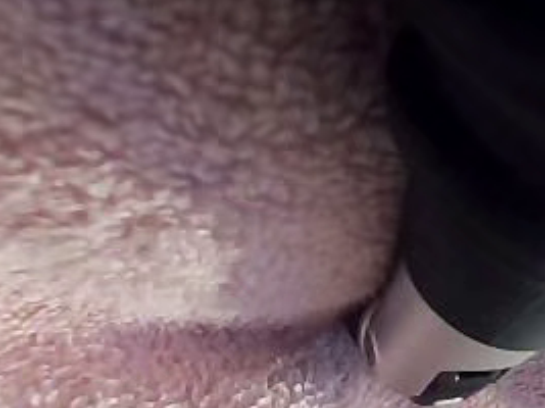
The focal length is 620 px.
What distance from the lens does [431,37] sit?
68mm

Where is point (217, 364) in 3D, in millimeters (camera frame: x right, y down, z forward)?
(-7, 21, 82)

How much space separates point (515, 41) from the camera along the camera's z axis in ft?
0.186

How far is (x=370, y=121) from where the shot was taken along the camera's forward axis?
0.283 ft

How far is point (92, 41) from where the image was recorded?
9.0 centimetres

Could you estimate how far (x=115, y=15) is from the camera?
89 millimetres

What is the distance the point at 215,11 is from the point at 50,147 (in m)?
0.028

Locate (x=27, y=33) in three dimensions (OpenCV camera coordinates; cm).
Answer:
(-3.0, -2.1, 9.1)

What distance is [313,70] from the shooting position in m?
0.089

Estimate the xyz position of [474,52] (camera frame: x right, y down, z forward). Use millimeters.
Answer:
(20, -16, 61)

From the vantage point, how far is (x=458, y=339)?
0.235ft

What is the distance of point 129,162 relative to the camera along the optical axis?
9.1 cm

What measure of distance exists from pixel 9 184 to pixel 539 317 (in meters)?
0.072

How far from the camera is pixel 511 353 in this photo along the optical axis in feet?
0.233
